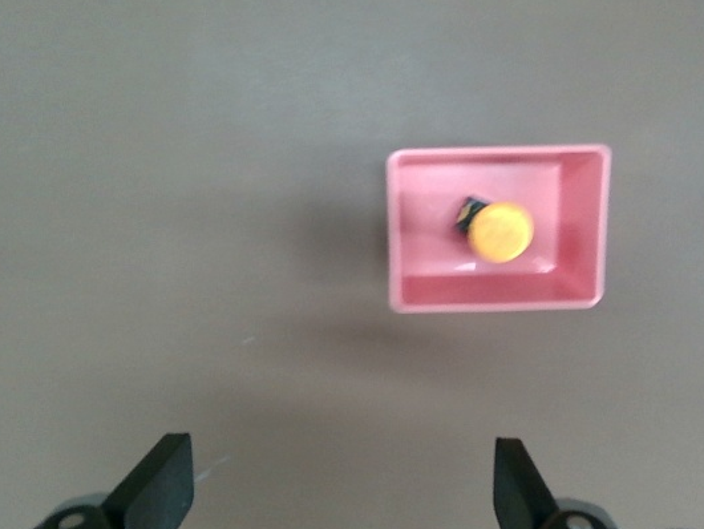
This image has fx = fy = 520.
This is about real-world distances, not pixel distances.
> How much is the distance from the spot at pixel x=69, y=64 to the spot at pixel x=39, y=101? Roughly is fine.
The real-world distance between the spot at pixel x=69, y=64 and the spot at pixel x=39, y=101 is approximately 4 cm.
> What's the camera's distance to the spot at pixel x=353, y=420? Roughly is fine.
The z-distance from the camera to the spot at pixel x=353, y=420 is 45 cm.
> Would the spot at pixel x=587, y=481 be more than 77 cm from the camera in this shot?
nope
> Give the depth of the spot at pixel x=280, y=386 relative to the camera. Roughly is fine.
The spot at pixel x=280, y=386 sits 45 cm from the camera.
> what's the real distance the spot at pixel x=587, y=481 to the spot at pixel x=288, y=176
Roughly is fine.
The segment joining the spot at pixel x=587, y=481 and the spot at pixel x=288, y=176 has a length of 38 cm.
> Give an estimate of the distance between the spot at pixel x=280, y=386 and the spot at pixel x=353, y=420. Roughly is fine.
Straight-line distance, the spot at pixel x=280, y=386 to the spot at pixel x=353, y=420: 7 cm.
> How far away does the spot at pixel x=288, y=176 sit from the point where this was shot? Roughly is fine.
From the lens, the spot at pixel x=288, y=176 is about 41 cm away.
